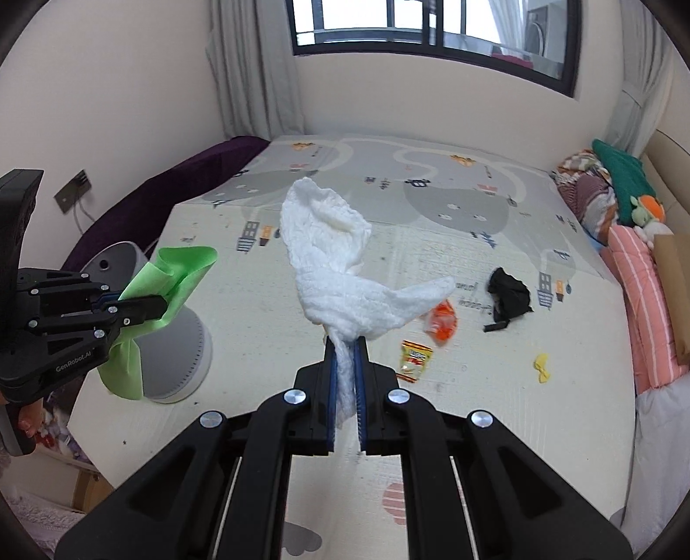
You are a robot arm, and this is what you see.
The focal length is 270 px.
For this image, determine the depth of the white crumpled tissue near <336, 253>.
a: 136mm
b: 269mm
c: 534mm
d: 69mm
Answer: a: 136mm
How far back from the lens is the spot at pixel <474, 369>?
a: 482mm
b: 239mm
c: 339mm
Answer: a: 482mm
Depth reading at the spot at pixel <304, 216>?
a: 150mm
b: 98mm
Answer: a: 150mm
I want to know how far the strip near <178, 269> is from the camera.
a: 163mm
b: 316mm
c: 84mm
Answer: a: 163mm
